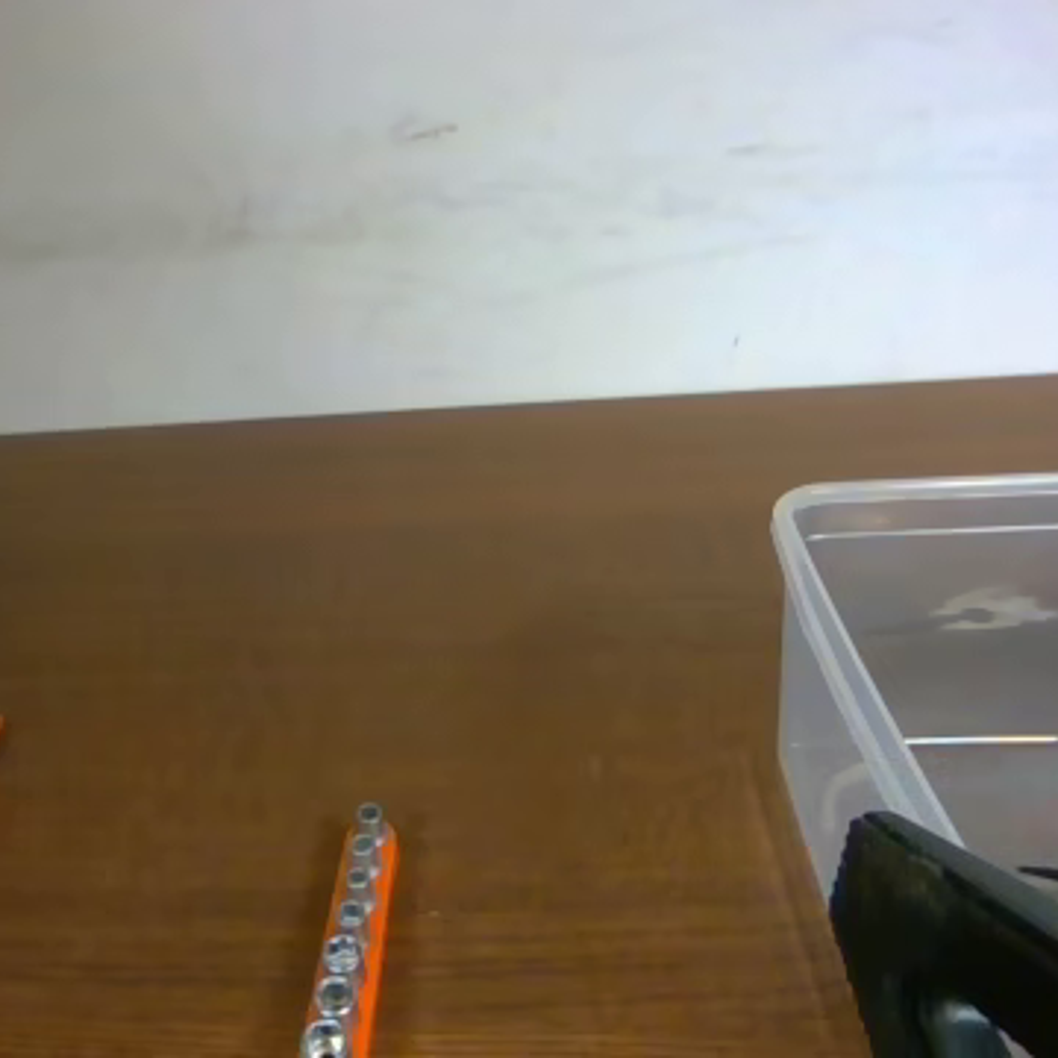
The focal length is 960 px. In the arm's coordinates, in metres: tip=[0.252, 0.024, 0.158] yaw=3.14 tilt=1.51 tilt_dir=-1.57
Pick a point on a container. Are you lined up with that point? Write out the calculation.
Container: pixel (1056, 656)
Spot straight below the gripper: below the picture
Error right in the picture ~ 0.212 m
Error up in the picture ~ 0.189 m
Picture right, in the arm's axes = (cos(yaw), sin(yaw)) = (cos(3.14), sin(3.14)) = (-1.000, 0.002)
Picture up, in the arm's axes = (-sin(yaw), cos(yaw)) = (-0.002, -1.000)
Move = error right * picture right + error up * picture up = 0.212 * (-1.000, 0.002) + 0.189 * (-0.002, -1.000) = (-0.212, -0.189) m
Target = tip + move = (0.252, 0.024) + (-0.212, -0.189) = (0.040, -0.165) m
Length of the move = sqrt((-0.212)**2 + (-0.189)**2) = 0.284 m
Lined up (within 0.02 m)? 0.284 >= 0.02, so no
